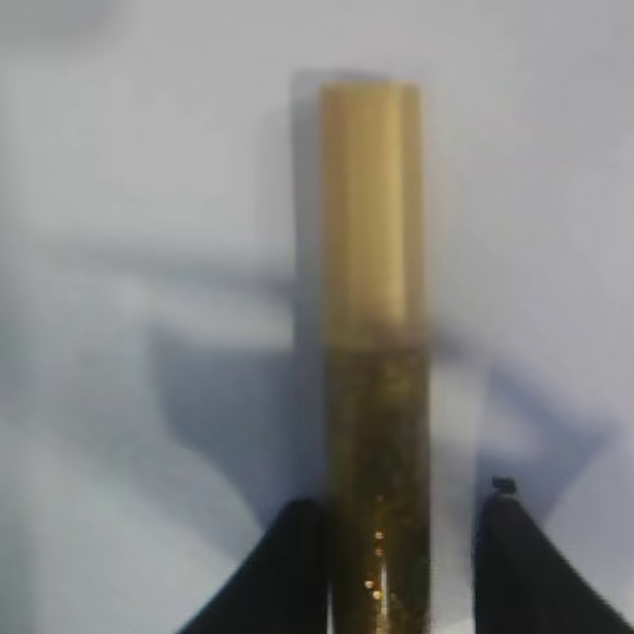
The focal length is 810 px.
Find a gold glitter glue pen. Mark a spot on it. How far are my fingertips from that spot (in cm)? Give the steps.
Where the fingertips would meet: pixel (402, 556), depth ≈ 12.0 cm
Gold glitter glue pen: pixel (370, 121), depth ≈ 9.5 cm
Forward = object depth − fingertip depth = 9.5 − 12.0 = -2.5 cm
Right of the fingertips ≈ -0.4 cm
Down from the fingertips ≈ -5.8 cm
Distance = √(forward² + right² + down²) = √((-2.5)² + (-0.4)² + (-5.8)²) = 6.3 cm
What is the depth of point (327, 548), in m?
0.108
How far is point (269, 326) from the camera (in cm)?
11.1
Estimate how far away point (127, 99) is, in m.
0.103
